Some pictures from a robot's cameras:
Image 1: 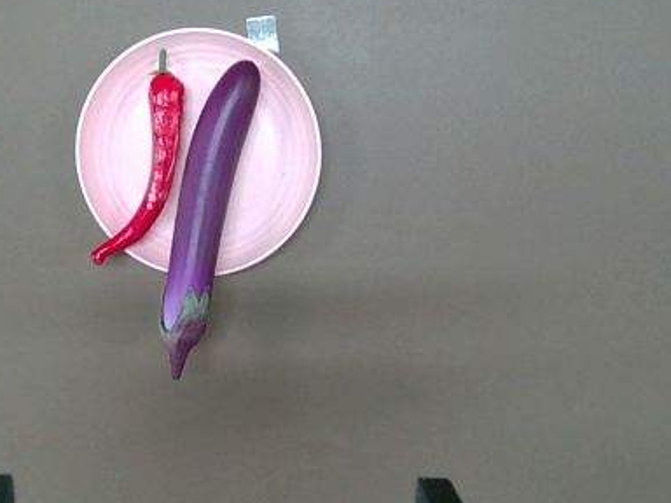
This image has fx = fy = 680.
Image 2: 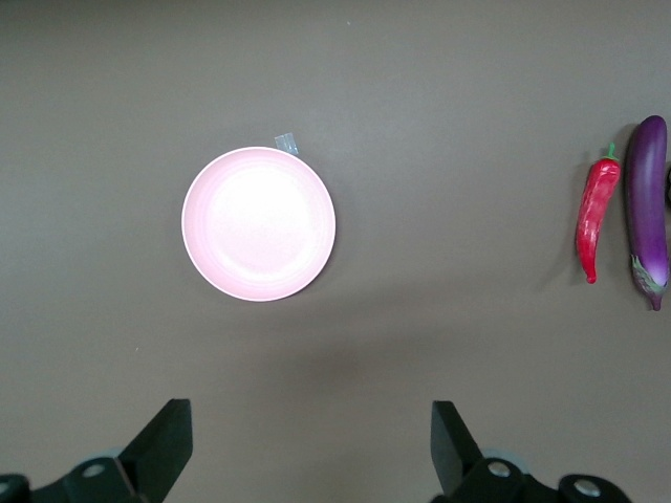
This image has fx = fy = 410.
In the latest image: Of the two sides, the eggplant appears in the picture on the right.
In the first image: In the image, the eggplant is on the left.
